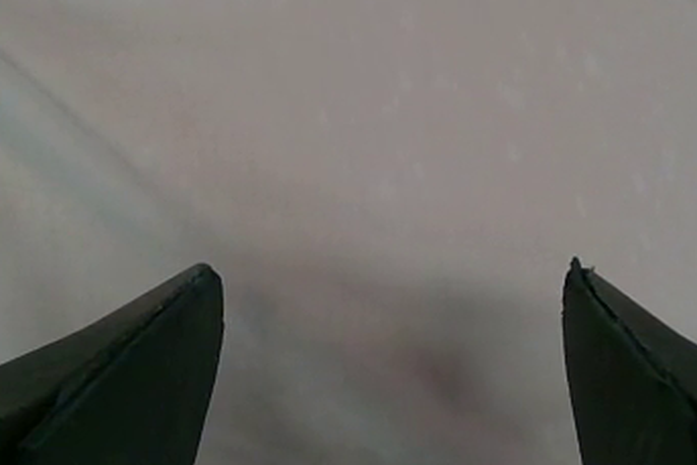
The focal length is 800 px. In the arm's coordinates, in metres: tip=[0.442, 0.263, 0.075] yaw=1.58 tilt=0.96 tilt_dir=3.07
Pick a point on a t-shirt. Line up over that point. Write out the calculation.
T-shirt: at (381, 9)
Spot straight below the gripper: (375, 277)
Offset right in the image ≈ 0.000 m
Offset up in the image ≈ 0.069 m
Image right, in the arm's axes = (cos(yaw), sin(yaw)) = (cos(1.58), sin(1.58)) = (-0.009, 1.000)
Image up, in the arm's axes = (-sin(yaw), cos(yaw)) = (-1.000, -0.009)
Move = offset right × image right + offset up × image up = 0.000 × (-0.009, 1.000) + 0.069 × (-1.000, -0.009) = (-0.069, -0.001) m
New position = tip + move = (0.442, 0.263) + (-0.069, -0.001) = (0.373, 0.262) m
Distance to move = √((-0.069)² + (-0.001)²) = 0.069 m
Lined up already (within 0.02 m)? 0.069 ≥ 0.02, so no
